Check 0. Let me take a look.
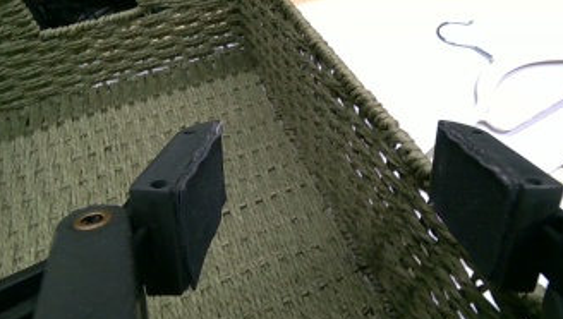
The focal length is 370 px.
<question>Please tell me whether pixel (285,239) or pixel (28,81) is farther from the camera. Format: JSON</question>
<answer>{"estimate": "pixel (28,81)"}</answer>
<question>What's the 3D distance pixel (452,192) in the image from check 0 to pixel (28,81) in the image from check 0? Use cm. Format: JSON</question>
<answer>{"estimate_cm": 37.6}</answer>
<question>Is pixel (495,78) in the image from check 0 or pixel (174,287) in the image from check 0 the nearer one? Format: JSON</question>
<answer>{"estimate": "pixel (174,287) in the image from check 0"}</answer>
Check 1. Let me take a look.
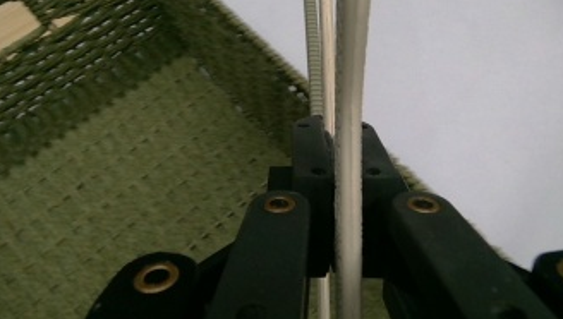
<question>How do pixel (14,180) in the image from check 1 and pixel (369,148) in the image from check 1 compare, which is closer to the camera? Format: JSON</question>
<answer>{"estimate": "pixel (369,148) in the image from check 1"}</answer>
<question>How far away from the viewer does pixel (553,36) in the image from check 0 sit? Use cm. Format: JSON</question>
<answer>{"estimate_cm": 37.4}</answer>
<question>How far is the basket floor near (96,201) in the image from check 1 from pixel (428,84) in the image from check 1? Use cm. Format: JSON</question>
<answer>{"estimate_cm": 30.9}</answer>
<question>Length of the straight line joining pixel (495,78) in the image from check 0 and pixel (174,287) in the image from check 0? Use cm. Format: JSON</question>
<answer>{"estimate_cm": 35.6}</answer>
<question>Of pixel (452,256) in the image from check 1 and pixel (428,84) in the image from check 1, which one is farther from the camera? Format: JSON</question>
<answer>{"estimate": "pixel (428,84) in the image from check 1"}</answer>
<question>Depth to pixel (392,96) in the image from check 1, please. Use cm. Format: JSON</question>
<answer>{"estimate_cm": 34.0}</answer>
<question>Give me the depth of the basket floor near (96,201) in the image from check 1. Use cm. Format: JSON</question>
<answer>{"estimate_cm": 31.0}</answer>
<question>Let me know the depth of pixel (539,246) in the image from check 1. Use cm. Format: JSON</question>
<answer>{"estimate_cm": 28.9}</answer>
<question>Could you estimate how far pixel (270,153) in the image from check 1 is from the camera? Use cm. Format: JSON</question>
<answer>{"estimate_cm": 32.4}</answer>
